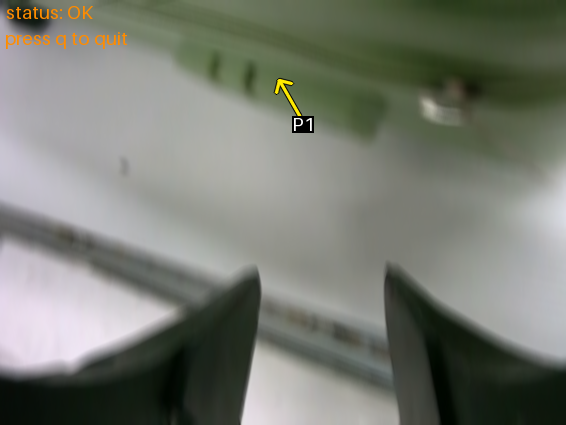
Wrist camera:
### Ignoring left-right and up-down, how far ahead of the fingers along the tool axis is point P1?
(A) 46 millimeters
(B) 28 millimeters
(A)

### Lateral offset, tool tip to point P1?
13 millimeters left

